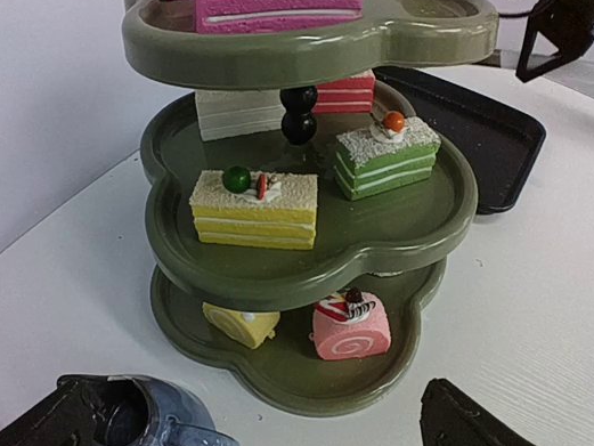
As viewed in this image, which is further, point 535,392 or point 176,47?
point 535,392

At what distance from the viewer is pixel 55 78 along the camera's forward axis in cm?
38.3

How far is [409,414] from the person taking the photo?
0.27m

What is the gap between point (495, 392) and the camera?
10.71 inches

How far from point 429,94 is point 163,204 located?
49.9 centimetres

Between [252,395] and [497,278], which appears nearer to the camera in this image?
[252,395]

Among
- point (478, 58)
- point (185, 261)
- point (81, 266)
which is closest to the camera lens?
point (478, 58)

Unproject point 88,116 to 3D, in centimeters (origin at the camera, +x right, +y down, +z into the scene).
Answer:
(-27.3, -13.9, 44.7)

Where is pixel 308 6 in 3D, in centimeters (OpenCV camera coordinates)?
(0.6, -8.7, 14.1)

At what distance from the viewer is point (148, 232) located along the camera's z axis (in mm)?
211

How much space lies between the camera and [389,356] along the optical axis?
295 millimetres

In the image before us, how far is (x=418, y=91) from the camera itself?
58.4 cm

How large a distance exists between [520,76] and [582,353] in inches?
11.18

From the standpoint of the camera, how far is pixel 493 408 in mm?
263

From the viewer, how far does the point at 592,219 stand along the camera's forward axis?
38.7 centimetres

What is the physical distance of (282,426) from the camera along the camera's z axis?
0.881 ft

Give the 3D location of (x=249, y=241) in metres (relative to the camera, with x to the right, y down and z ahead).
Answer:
(-0.026, 0.010, 0.210)

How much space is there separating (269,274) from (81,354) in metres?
0.23

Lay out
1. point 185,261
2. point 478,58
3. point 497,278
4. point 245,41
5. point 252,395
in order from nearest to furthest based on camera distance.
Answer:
point 245,41 → point 478,58 → point 185,261 → point 252,395 → point 497,278

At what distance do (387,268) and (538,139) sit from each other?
0.42 metres

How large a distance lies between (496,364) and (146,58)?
1.088 feet

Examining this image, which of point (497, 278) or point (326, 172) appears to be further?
point (497, 278)

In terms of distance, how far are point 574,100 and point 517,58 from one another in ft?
1.17
